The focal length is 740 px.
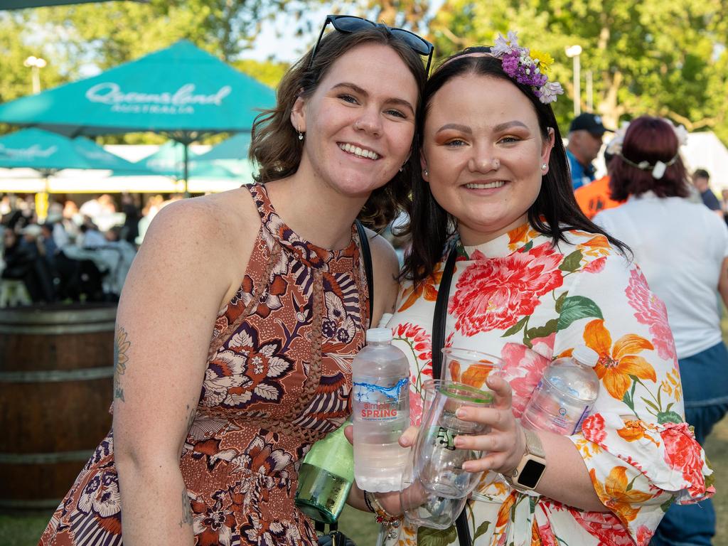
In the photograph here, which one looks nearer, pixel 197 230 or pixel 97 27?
pixel 197 230

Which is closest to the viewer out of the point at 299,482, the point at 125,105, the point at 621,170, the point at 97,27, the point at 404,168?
the point at 299,482

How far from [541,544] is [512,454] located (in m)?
0.43

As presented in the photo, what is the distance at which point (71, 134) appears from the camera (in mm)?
12477

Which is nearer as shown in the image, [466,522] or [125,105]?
[466,522]

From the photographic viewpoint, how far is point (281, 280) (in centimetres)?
225

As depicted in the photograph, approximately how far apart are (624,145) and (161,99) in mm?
5994

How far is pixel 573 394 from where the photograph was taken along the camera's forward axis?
2049mm

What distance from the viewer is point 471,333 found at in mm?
2332

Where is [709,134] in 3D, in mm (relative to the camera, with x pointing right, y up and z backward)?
(11018, 4414, -23625)

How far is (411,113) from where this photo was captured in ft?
8.10

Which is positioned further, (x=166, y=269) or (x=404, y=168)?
(x=404, y=168)

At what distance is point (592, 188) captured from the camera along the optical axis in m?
5.95

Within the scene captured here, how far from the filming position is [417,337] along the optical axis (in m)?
2.47

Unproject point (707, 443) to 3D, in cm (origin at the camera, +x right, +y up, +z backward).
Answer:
(324, -162, -700)

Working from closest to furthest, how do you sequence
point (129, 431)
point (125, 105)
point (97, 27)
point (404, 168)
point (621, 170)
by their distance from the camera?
point (129, 431)
point (404, 168)
point (621, 170)
point (125, 105)
point (97, 27)

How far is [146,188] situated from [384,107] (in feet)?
103

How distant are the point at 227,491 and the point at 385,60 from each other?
144cm

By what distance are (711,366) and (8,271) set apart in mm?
13615

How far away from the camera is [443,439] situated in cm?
192

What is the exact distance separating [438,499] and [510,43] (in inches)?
58.5

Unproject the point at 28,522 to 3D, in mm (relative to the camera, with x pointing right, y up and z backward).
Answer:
(-2413, -1799, -5328)

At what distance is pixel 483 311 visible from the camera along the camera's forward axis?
2.36 meters
